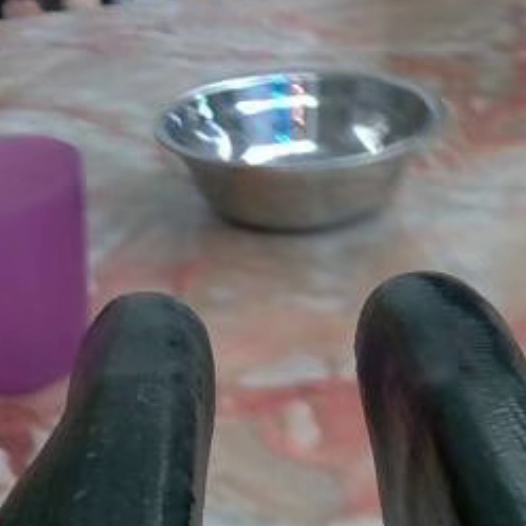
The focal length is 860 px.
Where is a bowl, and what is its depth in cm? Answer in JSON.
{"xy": [322, 138], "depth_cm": 48.4}
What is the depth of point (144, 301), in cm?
10.0
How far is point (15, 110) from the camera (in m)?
0.661
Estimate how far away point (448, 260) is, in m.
0.403
